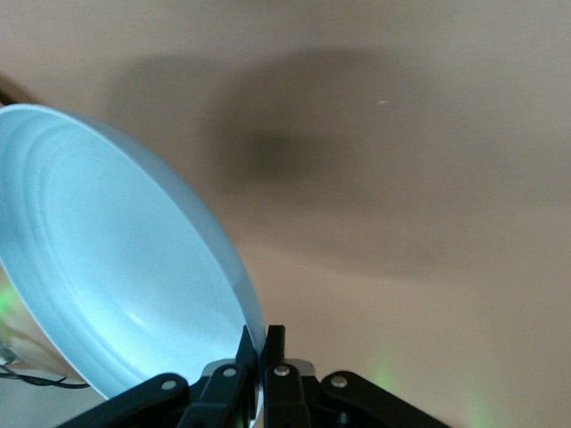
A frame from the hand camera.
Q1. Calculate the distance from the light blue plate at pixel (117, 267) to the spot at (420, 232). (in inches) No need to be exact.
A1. 9 in

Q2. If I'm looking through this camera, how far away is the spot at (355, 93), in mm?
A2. 234 mm

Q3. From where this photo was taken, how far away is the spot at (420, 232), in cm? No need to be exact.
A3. 29 cm

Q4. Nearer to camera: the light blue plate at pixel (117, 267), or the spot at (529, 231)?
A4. the light blue plate at pixel (117, 267)

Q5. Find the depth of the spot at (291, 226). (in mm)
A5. 327 mm

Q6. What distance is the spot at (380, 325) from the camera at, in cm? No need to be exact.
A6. 39 cm

